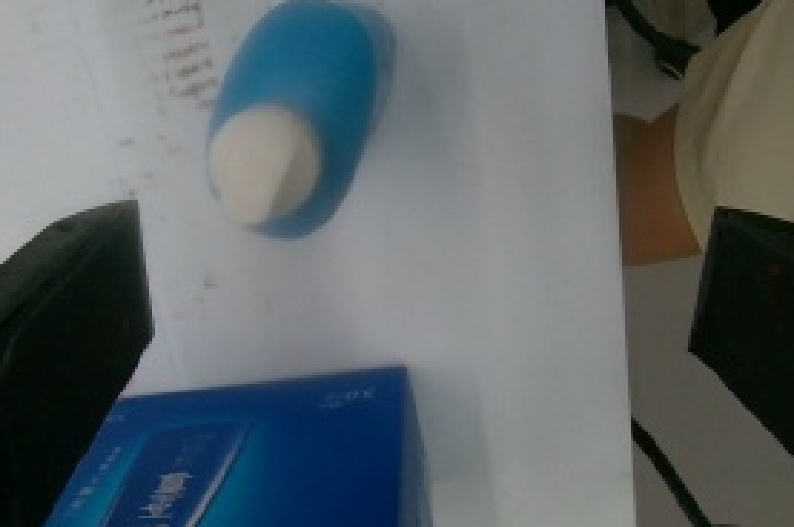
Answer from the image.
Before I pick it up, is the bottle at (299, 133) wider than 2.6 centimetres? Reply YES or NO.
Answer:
YES
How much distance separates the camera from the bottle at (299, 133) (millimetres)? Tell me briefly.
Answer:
The estimated depth of the bottle at (299, 133) from the camera is 186 millimetres.
